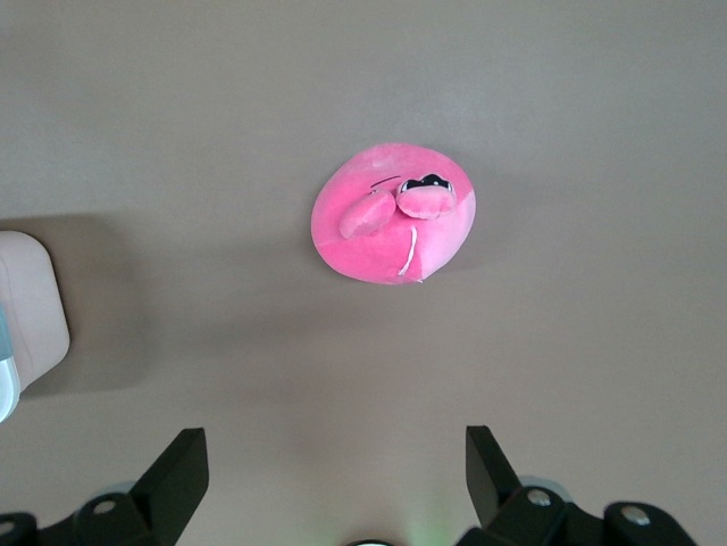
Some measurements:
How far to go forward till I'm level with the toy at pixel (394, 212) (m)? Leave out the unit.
0.280
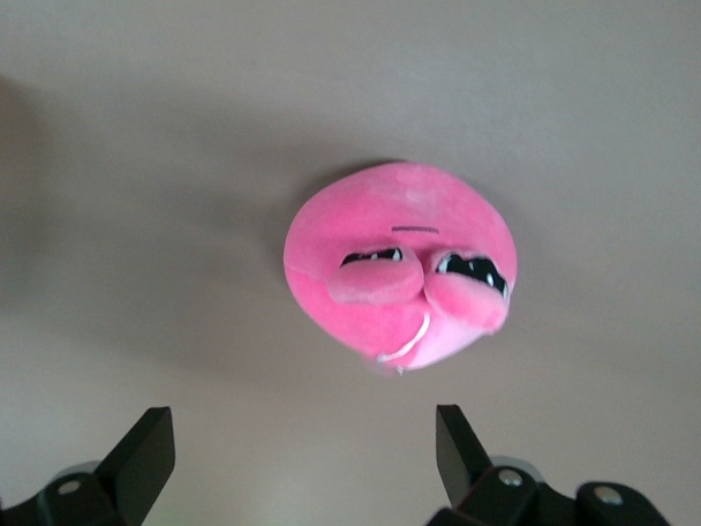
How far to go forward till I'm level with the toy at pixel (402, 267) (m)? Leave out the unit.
0.106
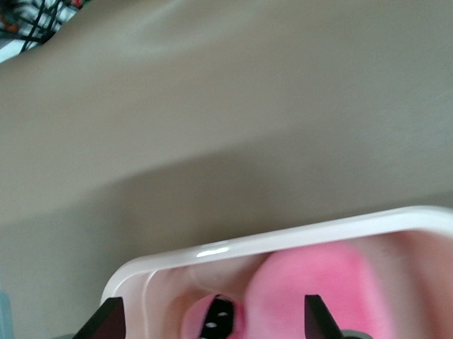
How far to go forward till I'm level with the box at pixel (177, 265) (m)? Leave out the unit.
0.090
